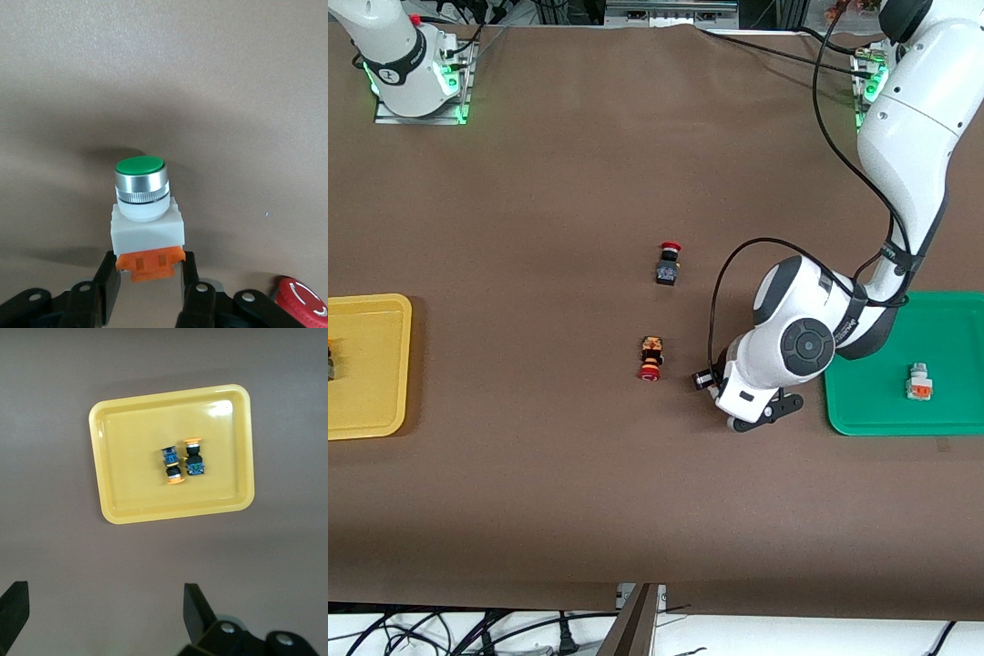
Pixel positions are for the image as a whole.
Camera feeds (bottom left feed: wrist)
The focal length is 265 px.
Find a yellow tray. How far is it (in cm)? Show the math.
Position in the image: (131, 465)
Endpoints: (95, 464), (252, 445)
Span in pixels = sqrt((252 - 95)**2 + (464 - 445)**2) = 158 px
Actual span ~ 33.7 cm
Depth = focal length * actual span / span in pixels = 265 * 33.7 / 158 = 56.5 cm
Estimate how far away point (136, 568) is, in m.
0.63
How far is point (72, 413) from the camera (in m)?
0.58
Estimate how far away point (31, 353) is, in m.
0.56
